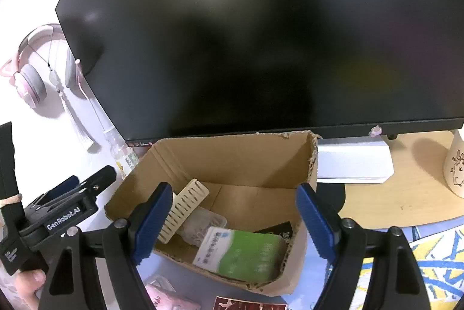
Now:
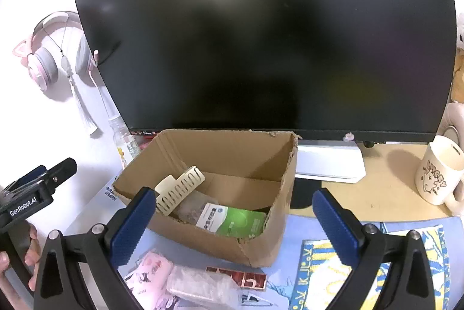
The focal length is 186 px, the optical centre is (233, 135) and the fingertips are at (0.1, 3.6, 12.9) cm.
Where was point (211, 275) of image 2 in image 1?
out of view
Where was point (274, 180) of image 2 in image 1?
[292, 187]
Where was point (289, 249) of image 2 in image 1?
[313, 270]
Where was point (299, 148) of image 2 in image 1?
[318, 149]
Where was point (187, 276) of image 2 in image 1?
out of view
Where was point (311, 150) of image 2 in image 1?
[332, 149]
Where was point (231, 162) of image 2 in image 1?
[239, 171]
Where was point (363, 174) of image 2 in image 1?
[391, 172]
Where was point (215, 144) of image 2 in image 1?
[218, 151]
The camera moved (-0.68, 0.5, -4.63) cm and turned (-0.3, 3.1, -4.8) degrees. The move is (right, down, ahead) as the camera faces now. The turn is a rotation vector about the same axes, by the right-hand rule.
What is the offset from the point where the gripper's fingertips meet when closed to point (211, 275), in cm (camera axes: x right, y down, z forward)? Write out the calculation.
Same point in image 1: out of view, so can't triangulate
Estimated depth ~ 12.4 cm
Right of the camera ~ -1.9 cm
Down from the camera ~ 11.8 cm
Offset = (right, down, depth) - fingertips = (-1.9, 11.8, 12.4) - (0.1, 3.6, 12.9) = (-2.0, 8.2, -0.5) cm
If I closed now, would that point be between the fingertips? no
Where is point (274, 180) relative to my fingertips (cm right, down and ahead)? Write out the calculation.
Same point in image 1: (292, 187)
Lens distortion: small
Corrected for the turn = (292, 187) rotated by (0.3, -3.1, 4.8) degrees = (277, 189)
Shift in y = 189 - 180 = 9 px, too small to triangulate
Estimated depth ~ 30.1 cm
Right of the camera ~ 6.8 cm
Down from the camera ~ 7.4 cm
Offset = (right, down, depth) - fingertips = (6.8, 7.4, 30.1) - (0.1, 3.6, 12.9) = (6.7, 3.8, 17.2) cm
If I closed now, would that point be between the fingertips? no
